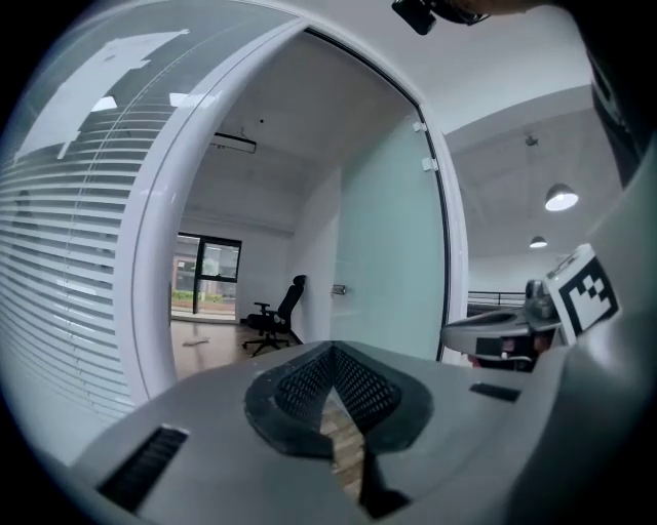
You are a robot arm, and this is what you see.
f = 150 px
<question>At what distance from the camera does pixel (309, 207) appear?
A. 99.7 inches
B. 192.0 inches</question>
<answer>A. 99.7 inches</answer>
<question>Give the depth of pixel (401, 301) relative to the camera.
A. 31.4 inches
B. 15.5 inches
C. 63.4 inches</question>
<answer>A. 31.4 inches</answer>
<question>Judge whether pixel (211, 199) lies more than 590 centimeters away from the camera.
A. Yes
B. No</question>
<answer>B. No</answer>
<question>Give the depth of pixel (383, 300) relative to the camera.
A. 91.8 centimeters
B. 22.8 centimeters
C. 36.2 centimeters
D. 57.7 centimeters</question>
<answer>A. 91.8 centimeters</answer>
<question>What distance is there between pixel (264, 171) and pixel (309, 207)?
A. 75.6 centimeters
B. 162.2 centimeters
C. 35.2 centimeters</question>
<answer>B. 162.2 centimeters</answer>
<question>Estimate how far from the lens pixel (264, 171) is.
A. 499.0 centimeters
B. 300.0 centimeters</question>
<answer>B. 300.0 centimeters</answer>
